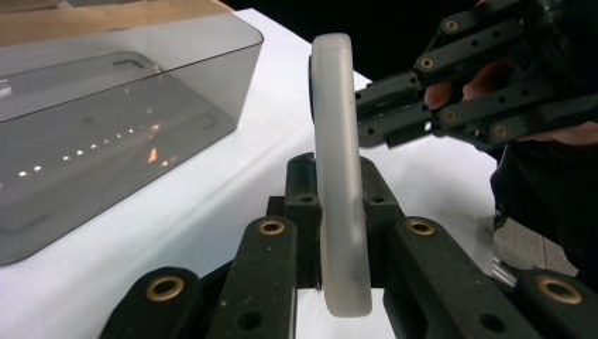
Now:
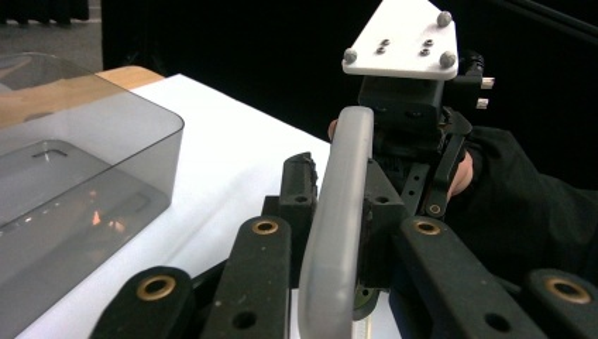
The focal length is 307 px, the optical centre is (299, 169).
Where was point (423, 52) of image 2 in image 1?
out of view
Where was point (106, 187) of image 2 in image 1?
[183, 86]
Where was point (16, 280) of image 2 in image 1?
[97, 159]
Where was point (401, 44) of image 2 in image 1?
out of view
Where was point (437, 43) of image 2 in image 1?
out of view
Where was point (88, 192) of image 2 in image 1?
[166, 86]
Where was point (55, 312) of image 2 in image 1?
[125, 205]
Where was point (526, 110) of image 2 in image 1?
out of view
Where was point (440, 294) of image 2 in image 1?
on the gripper
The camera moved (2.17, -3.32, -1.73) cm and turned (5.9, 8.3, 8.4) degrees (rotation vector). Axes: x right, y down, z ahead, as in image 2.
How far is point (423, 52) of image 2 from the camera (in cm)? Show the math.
Match in image 1: out of view, so can't triangulate
Estimated depth ≈ 14.4 cm
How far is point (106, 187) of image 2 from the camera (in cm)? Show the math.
Match in image 1: (183, 86)
Lens distortion: small
With the camera's turn undone = (183, 86) rotated by (-5.9, -8.3, -8.4) degrees = (123, 136)
Parallax in y = 136 - 187 = -51 px
Pixels from centre = 136 - 169 = -33 px
Depth = (focal length · move down - pixels from centre · move ahead) / parallax = (307 · (-3.32) - (-33) · (-1.73)) / (-51) = (-1019.24 - 57.09) / (-51) = -1076.33 / (-51) = 21.1 cm
